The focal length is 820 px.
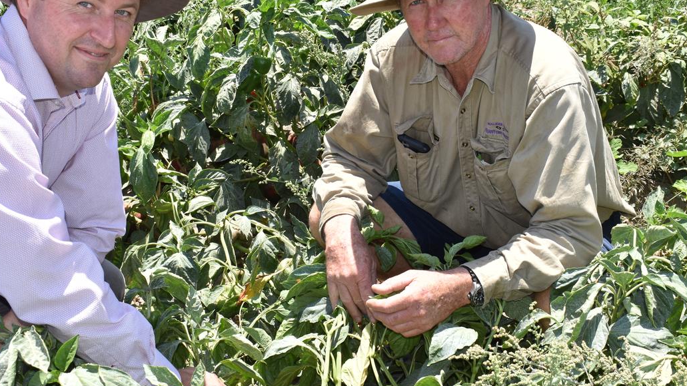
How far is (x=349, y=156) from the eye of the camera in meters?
2.75

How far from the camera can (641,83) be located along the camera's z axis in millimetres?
3431

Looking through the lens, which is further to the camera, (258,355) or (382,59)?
(382,59)

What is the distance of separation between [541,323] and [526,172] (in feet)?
1.39

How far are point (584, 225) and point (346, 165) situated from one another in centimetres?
83

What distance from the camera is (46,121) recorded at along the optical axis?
211 centimetres

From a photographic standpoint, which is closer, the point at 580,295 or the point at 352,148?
the point at 580,295

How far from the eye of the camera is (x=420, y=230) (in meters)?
2.73

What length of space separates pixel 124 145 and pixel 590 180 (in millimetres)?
1692

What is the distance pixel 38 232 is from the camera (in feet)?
5.82

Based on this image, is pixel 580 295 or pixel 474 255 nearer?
pixel 580 295

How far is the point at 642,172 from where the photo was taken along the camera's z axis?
10.6 feet

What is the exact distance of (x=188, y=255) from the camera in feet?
8.93

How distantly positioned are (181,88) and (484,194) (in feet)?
4.50

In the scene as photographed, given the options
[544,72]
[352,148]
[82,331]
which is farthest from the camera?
[352,148]

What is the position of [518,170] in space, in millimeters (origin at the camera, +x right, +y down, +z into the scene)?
(496, -63, 2335)

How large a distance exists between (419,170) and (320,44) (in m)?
0.85

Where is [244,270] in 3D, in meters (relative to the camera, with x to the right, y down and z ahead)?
(-0.33, 0.26, 2.75)

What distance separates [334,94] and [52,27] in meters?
1.39

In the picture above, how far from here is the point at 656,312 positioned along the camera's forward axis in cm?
206

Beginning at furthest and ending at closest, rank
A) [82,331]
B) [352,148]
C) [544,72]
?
1. [352,148]
2. [544,72]
3. [82,331]

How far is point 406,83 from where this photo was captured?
2633 mm

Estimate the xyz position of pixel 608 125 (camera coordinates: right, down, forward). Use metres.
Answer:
(1.12, -0.29, 3.51)
